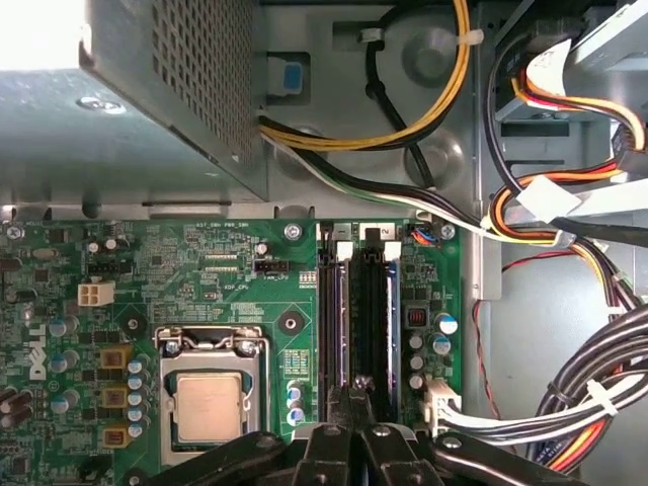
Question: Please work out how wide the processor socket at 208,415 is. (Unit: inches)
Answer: To fit around the processor socket at 208,415, the fingers should spread 1.2in.

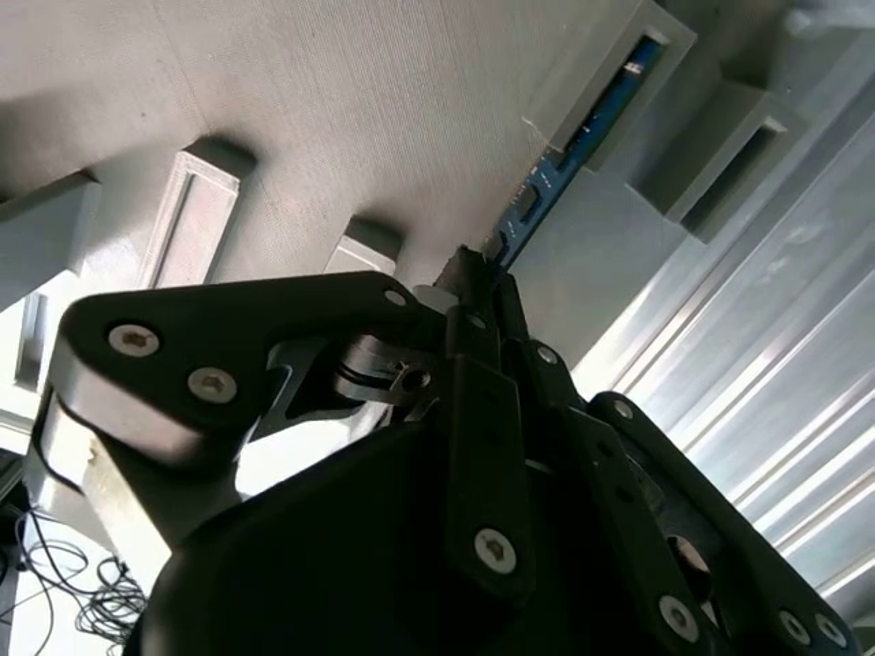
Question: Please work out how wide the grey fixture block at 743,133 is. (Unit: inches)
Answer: To fit around the grey fixture block at 743,133, the fingers should spread 0.9in.

